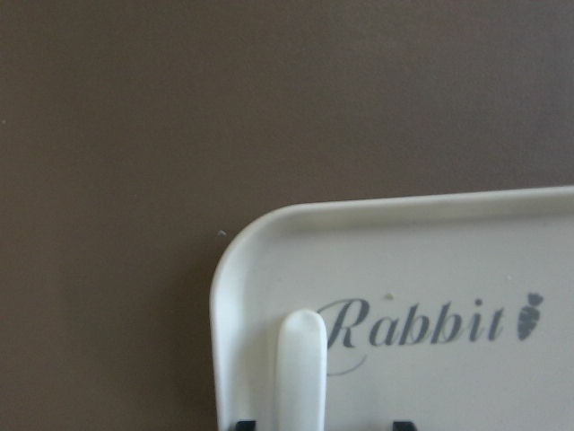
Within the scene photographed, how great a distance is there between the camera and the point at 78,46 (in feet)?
0.533

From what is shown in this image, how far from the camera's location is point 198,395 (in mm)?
160

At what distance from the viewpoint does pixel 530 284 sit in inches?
5.95

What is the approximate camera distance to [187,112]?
16.0cm

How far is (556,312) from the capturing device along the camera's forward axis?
5.93 inches

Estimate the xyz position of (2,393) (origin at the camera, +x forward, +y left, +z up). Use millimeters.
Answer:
(165, 114, -72)

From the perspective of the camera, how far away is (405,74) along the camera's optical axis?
0.155 meters

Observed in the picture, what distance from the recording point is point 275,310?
6.13 inches

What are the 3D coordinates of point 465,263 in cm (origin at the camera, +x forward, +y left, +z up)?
(15.2, -6.5, -1.8)

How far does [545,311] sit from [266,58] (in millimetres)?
139

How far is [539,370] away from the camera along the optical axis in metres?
0.151

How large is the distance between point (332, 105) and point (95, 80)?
0.093 m

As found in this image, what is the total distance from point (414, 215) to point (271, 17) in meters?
0.092

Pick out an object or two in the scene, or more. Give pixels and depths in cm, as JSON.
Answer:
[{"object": "handle", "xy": [300, 368], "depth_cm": 15.1}]

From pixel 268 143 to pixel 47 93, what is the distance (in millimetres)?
90
